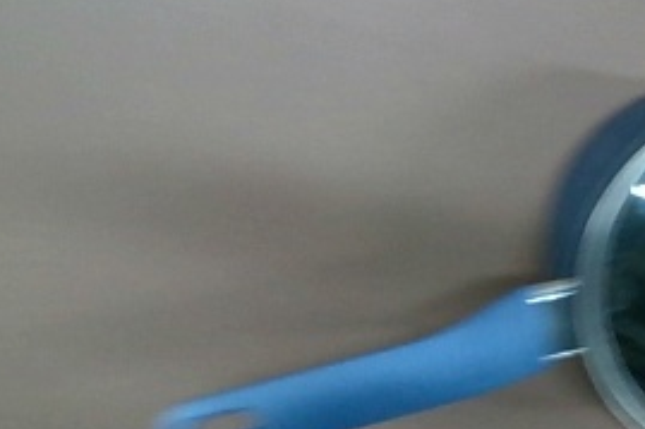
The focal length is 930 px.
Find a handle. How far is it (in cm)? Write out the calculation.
Location: (509, 341)
Edges: (364, 355), (386, 420)
Apparent span = √((386 − 364)² + (420 − 355)²) = 69 px
Actual span ≈ 2.8 cm
Distance = focal length × actual span / apparent span = 930 × 2.8 / 69 = 37.7 cm
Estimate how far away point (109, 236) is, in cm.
44.9
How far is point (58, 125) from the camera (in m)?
0.43
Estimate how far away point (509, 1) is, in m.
0.45
